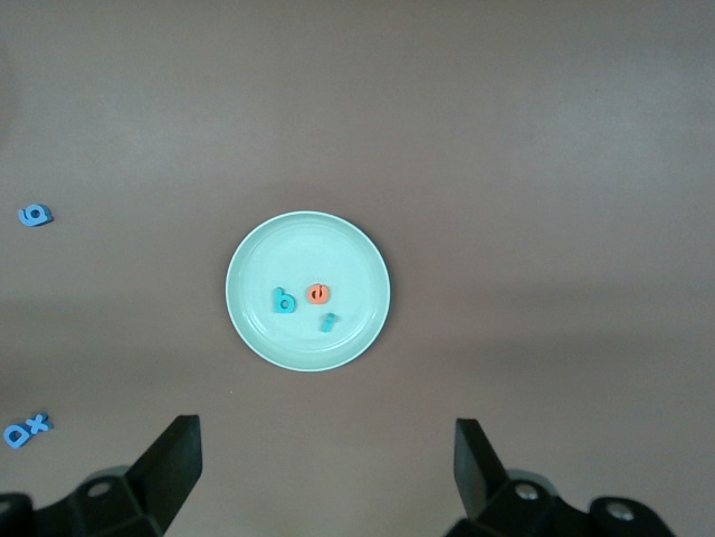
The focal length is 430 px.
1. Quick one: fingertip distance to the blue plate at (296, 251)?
Approx. 381 millimeters.
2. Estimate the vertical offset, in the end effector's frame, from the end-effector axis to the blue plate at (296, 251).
Up 40 millimeters.
